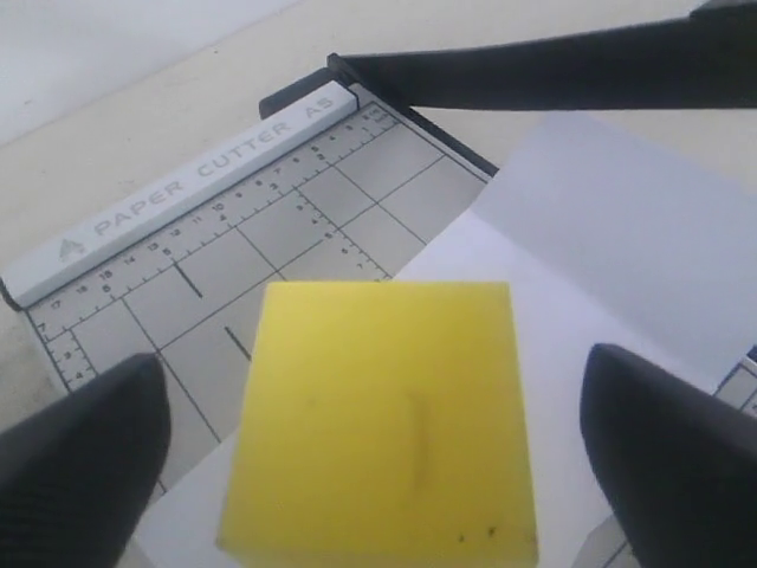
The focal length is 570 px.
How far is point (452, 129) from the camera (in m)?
0.310
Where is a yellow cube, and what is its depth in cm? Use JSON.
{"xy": [382, 454], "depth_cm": 11.5}
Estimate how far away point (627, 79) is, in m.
0.166
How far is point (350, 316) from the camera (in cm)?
13.5
